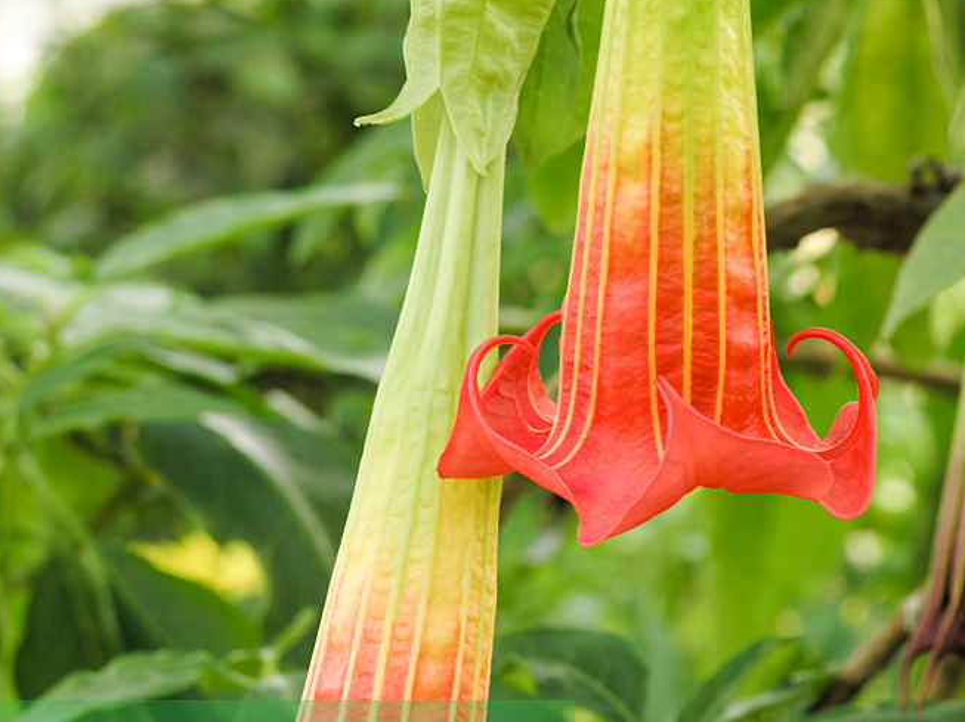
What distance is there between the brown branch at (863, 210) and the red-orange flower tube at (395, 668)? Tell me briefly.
11.2in or so.
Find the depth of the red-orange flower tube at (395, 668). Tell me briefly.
Looks like 13.5in.
